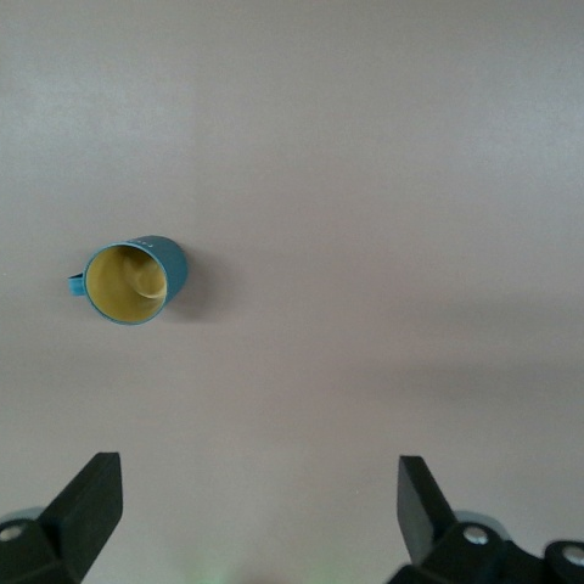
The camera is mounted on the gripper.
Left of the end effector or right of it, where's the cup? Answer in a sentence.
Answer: Relative to the end effector, the cup falls on the left.
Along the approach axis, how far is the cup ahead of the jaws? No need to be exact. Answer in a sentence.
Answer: The approach-axis offset between the TCP and the cup is 39 centimeters.
